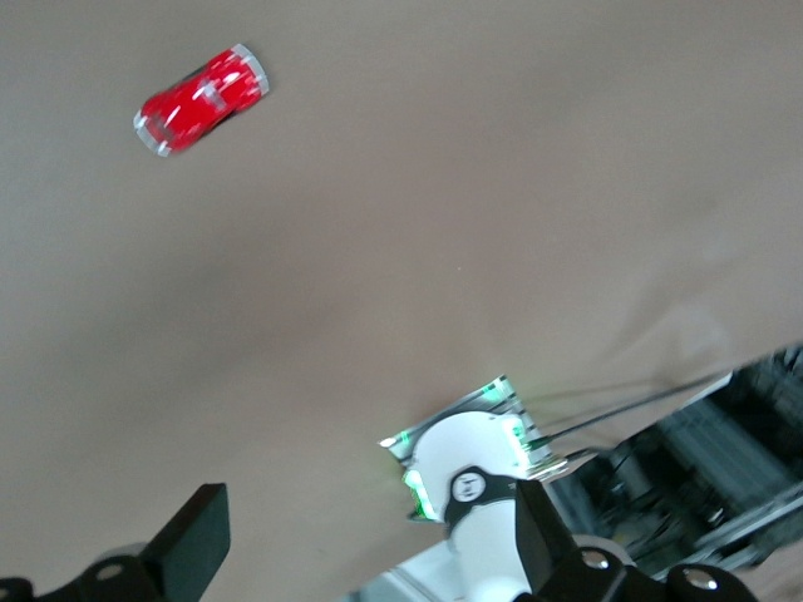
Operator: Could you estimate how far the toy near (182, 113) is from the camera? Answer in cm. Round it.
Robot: Its depth is about 41cm.
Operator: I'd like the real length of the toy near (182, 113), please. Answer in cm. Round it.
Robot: 13cm, roughly.
